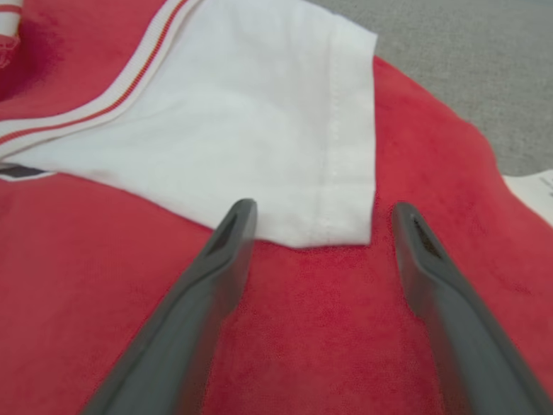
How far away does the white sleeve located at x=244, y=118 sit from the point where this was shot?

120 mm

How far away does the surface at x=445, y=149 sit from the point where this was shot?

104 mm

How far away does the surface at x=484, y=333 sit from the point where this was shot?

62 mm

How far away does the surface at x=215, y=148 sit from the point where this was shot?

117 mm

